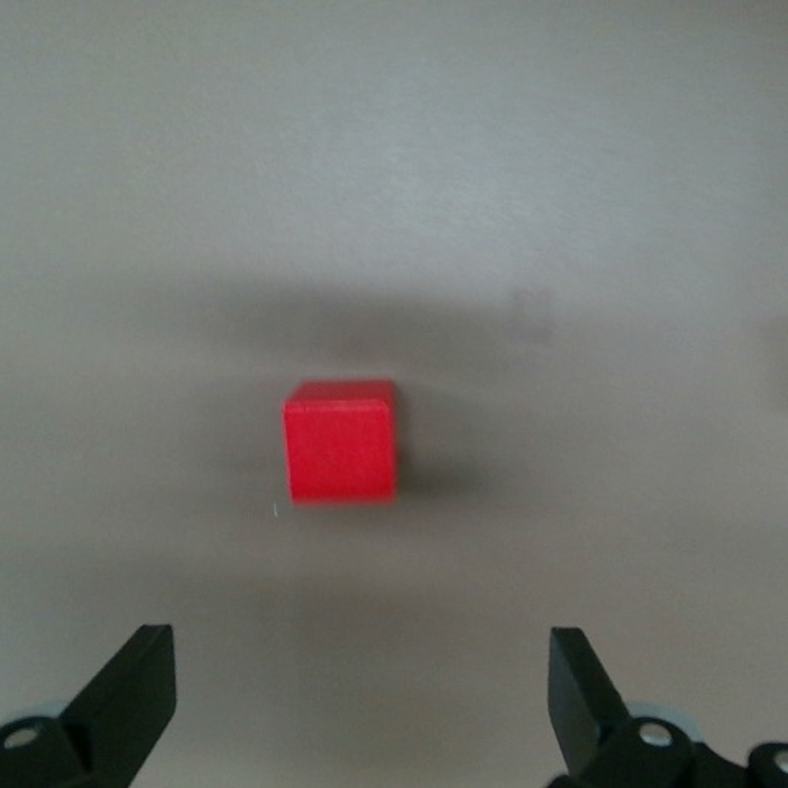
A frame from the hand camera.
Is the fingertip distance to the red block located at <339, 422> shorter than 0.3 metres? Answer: yes
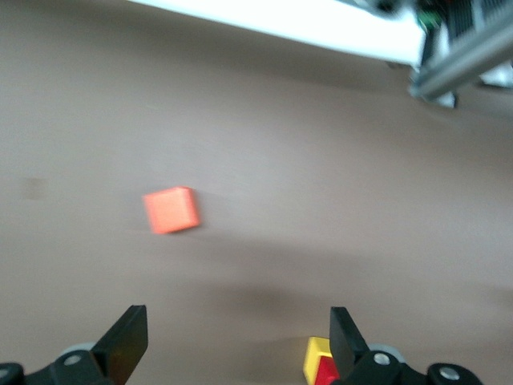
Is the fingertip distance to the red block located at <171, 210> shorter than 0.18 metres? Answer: no
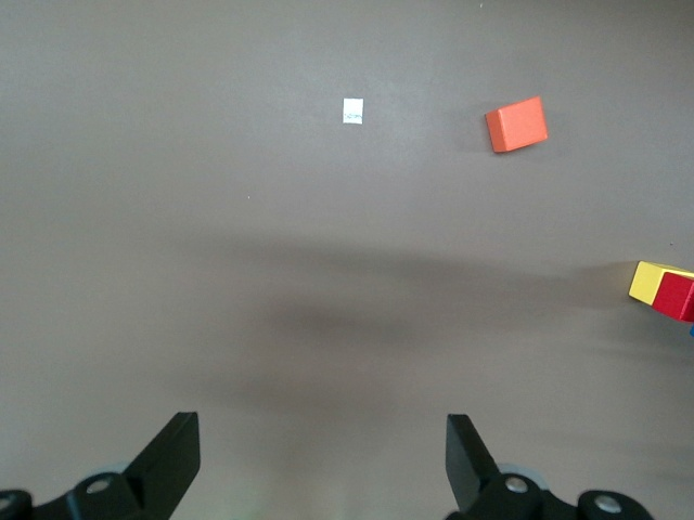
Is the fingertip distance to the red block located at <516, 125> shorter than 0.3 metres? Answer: no
